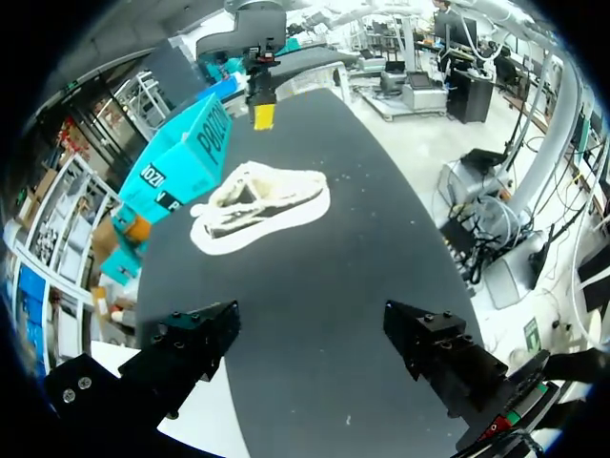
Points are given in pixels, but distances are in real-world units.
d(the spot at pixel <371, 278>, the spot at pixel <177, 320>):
24.5 cm.
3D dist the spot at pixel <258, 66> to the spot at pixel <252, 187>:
17.6 cm.
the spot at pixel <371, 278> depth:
26.5 cm.
